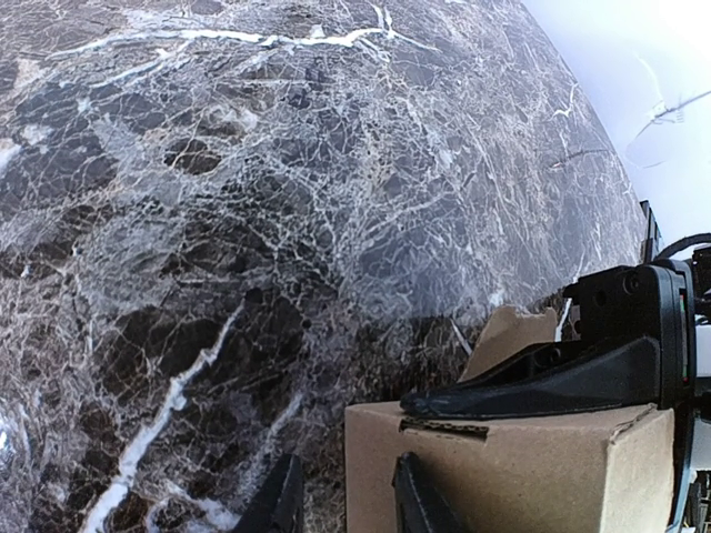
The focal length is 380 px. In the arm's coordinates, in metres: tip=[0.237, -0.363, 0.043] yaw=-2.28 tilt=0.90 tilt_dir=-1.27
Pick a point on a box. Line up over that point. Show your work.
Box: pixel (589, 472)
Spot straight below the gripper: (303, 453)
Gap right in the image: about 0.014 m
Gap up in the image: about 0.003 m
Image right, in the arm's axes = (cos(yaw), sin(yaw)) = (cos(-2.28), sin(-2.28)) = (-0.651, -0.759)
Image up, in the arm's axes = (-sin(yaw), cos(yaw)) = (0.759, -0.651)
Move = gap right * image right + gap up * image up = 0.014 * (-0.651, -0.759) + 0.003 * (0.759, -0.651) = (-0.007, -0.013) m
Goal = tip + move = (0.237, -0.363) + (-0.007, -0.013) = (0.230, -0.376) m
Distance to move = sqrt((-0.007)^2 + (-0.013)^2) = 0.015 m
Lined up already (within 0.02 m)? 0.015 < 0.02, so yes
